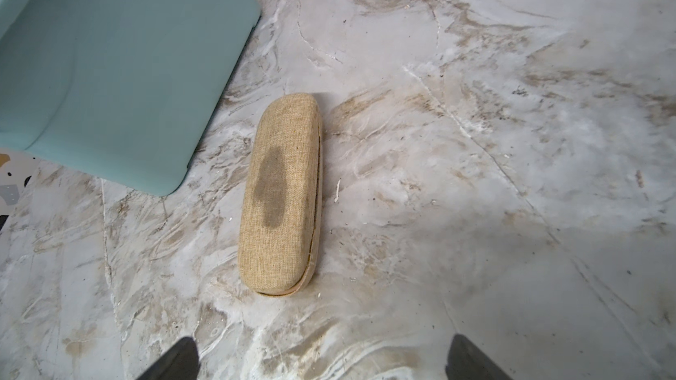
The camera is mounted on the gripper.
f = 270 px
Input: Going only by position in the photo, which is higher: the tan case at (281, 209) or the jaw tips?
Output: The tan case at (281, 209) is higher in the photo.
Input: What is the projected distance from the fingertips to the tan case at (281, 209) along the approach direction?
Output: Roughly 0.114 m ahead of the tips.
